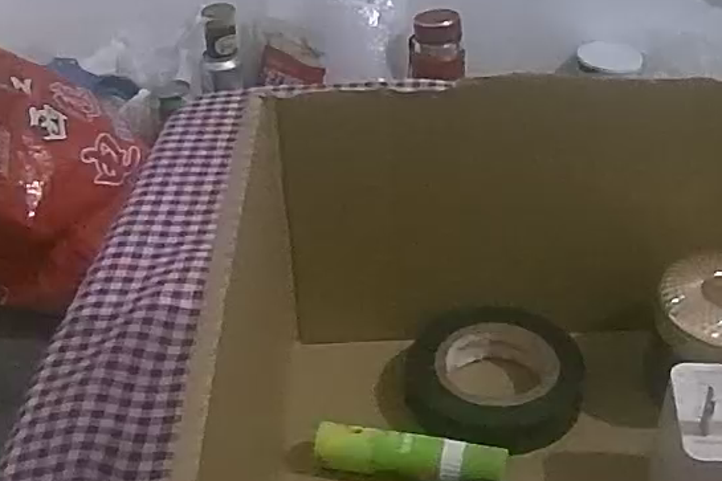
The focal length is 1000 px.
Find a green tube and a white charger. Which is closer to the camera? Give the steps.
Green tube: at (406, 453), depth ~ 34.6 cm
White charger: at (705, 459), depth ~ 30.2 cm
Compare the depths: 30.2 < 34.6
Closer to the camera: white charger
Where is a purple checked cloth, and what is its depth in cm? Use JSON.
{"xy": [62, 396], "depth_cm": 37.0}
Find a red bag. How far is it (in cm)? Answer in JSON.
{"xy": [5, 171], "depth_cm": 93.1}
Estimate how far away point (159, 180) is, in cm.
49.3
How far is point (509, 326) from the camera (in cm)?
38.1
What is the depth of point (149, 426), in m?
0.365
